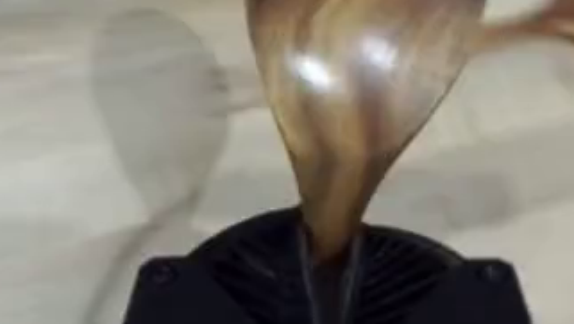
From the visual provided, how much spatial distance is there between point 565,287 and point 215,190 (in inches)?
8.00

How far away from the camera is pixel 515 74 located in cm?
38.1

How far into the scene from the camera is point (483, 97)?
14.77 inches

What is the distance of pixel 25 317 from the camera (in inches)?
12.49

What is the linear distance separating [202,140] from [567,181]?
0.210 meters

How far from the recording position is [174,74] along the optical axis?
1.151 feet

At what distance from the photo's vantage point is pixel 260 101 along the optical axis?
0.355 metres

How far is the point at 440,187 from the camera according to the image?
361 millimetres

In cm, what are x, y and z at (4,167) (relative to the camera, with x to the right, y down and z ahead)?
(-13.8, 0.3, 32.9)

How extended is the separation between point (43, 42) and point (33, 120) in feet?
0.137

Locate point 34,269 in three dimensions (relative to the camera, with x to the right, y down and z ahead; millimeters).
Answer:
(-121, 52, 322)

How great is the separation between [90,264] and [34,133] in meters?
0.071

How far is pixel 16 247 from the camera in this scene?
323mm

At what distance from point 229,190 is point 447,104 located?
13.4 centimetres

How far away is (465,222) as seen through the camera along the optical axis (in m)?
0.359

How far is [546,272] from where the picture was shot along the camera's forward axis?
36.1 centimetres

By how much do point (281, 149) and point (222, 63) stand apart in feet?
0.184

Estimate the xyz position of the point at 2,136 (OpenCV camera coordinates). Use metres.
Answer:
(-0.140, -0.012, 0.332)
